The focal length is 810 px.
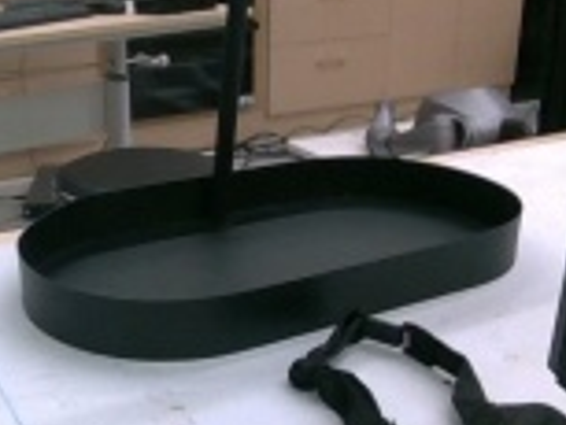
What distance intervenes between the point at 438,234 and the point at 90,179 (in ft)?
3.117

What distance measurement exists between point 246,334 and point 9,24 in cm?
137.0

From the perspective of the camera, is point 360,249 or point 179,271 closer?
point 179,271

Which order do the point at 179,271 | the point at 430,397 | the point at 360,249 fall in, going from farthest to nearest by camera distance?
the point at 360,249
the point at 179,271
the point at 430,397

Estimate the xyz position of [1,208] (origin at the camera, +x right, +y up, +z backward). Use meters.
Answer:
(-0.899, 0.010, -2.462)

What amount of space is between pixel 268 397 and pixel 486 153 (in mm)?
423

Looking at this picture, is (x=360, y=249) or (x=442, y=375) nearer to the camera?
(x=442, y=375)

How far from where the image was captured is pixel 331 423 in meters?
0.325

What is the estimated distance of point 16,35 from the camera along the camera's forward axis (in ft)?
4.721

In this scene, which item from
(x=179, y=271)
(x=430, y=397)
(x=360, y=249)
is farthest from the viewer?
(x=360, y=249)

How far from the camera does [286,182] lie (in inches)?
21.74

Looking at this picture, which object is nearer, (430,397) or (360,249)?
(430,397)

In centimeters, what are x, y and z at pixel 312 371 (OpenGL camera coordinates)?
(1.0, -6.5, -34.1)

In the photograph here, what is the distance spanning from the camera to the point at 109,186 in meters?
1.329

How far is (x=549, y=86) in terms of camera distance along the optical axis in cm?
165.5

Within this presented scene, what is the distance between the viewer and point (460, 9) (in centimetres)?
362.3

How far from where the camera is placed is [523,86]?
387.2 cm

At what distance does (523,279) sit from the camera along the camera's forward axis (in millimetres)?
465

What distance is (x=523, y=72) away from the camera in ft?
12.739

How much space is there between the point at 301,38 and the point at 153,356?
2.947 m

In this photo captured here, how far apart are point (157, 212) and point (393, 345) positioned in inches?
7.13

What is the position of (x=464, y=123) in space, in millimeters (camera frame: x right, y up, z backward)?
(546, 281, -2662)

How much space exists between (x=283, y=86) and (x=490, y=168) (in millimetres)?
2609
